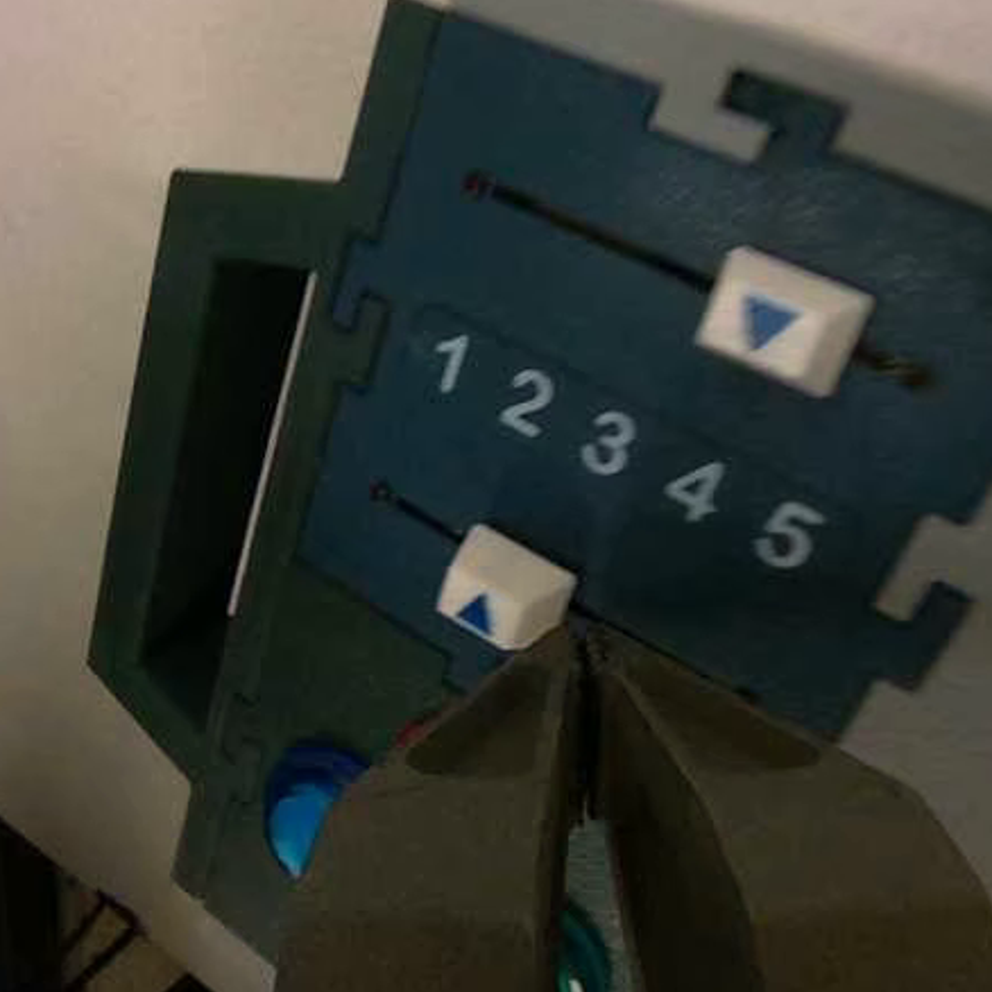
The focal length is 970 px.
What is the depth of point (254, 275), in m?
0.18
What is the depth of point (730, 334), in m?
0.12
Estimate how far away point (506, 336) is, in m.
0.15
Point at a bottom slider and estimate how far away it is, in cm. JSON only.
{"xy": [503, 585], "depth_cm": 14.7}
